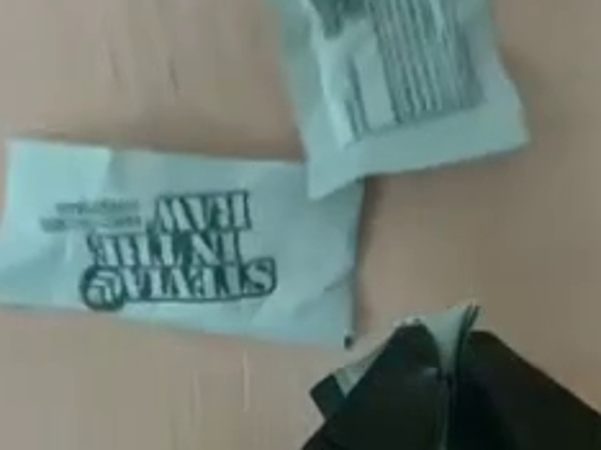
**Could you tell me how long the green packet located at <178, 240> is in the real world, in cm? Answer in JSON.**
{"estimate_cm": 6.0}

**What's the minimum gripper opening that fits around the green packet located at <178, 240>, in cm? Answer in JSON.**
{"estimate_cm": 2.9}

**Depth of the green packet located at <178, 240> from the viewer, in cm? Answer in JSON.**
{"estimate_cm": 13.6}

